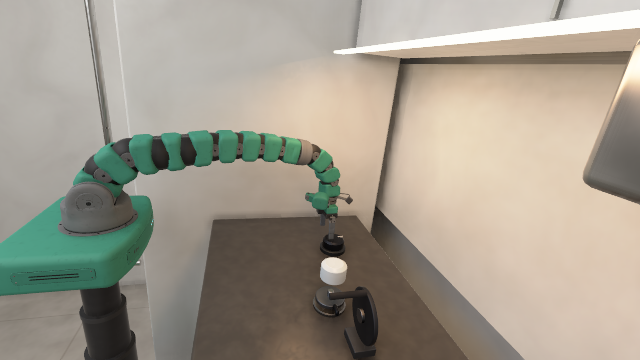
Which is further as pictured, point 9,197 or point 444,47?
point 9,197

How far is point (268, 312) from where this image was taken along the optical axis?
34.60 inches

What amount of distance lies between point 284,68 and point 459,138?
0.719 metres

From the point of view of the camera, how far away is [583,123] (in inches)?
26.15

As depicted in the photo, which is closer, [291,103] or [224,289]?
[224,289]

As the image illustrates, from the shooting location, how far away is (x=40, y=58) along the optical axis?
161.1 cm

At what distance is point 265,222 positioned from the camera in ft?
4.542

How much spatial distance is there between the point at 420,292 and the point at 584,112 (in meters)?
1.089

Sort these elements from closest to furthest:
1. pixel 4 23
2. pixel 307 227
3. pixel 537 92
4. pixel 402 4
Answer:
pixel 537 92
pixel 402 4
pixel 307 227
pixel 4 23

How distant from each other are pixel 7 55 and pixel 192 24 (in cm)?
126.2

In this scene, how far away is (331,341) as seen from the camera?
805 millimetres

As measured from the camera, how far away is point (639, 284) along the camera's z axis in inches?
22.48

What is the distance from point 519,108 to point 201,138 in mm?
881

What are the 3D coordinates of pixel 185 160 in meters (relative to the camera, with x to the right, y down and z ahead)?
(-0.386, -0.056, 0.867)

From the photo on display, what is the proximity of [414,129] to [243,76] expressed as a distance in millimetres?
741

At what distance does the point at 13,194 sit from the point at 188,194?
1.352 meters

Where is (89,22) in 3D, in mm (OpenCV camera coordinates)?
(-805, -550, 1057)

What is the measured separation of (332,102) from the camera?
1.321 m

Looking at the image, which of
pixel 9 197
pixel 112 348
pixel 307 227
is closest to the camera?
pixel 112 348

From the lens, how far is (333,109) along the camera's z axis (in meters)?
1.333

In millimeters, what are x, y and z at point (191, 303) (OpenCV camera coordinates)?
(-636, 611, 1497)

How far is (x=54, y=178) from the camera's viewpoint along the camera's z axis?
5.988 feet
